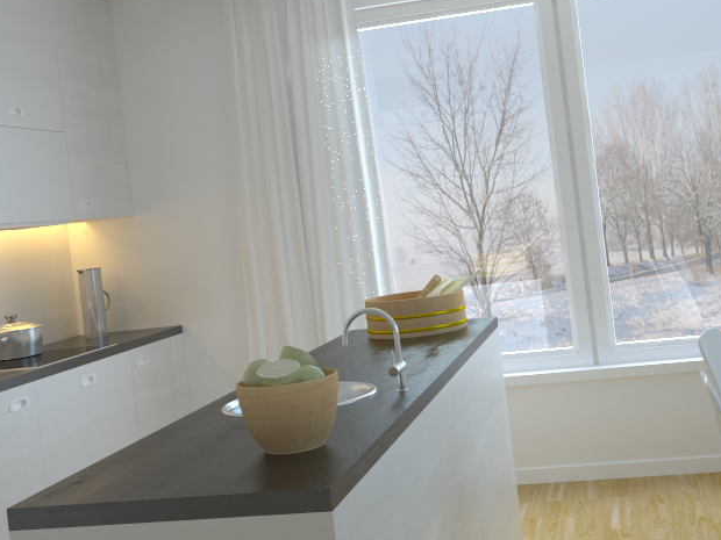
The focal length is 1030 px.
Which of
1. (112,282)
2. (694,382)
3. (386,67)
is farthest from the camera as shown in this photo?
(112,282)

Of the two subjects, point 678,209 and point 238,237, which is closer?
point 678,209

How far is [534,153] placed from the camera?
200 inches

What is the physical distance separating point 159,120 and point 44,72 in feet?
2.55

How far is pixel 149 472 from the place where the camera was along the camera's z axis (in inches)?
80.7

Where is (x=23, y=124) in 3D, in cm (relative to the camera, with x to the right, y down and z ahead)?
(-148, -64, 461)

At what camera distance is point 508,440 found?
401 centimetres

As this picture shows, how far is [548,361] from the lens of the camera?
5114mm

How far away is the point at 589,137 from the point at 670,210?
0.53 metres

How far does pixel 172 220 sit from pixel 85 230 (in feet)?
1.65

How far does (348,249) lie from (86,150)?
1.37 meters

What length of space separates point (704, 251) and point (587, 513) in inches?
54.9

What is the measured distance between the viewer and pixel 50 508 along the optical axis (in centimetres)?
188

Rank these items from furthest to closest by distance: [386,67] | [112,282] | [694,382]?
[112,282]
[386,67]
[694,382]

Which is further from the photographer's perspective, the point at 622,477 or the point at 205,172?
the point at 205,172

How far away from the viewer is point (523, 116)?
5084 millimetres

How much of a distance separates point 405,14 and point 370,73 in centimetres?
35

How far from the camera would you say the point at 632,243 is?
16.4ft

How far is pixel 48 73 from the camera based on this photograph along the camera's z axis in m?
4.84

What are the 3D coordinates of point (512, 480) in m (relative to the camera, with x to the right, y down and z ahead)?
(0.59, 0.81, 3.99)

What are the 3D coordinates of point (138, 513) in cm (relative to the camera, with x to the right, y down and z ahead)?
(-38, 42, 184)

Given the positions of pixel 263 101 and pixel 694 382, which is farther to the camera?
pixel 263 101

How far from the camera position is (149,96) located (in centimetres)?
547
